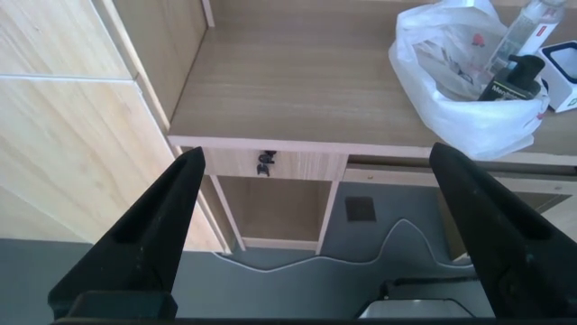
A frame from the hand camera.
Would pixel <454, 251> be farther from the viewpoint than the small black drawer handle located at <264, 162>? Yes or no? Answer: Yes
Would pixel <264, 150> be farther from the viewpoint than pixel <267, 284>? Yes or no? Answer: No
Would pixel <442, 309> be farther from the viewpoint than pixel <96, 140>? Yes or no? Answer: Yes
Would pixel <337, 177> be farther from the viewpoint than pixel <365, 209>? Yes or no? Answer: No
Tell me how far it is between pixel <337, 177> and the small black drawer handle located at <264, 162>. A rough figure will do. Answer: 6 inches
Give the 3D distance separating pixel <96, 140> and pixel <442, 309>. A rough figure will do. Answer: 36 inches
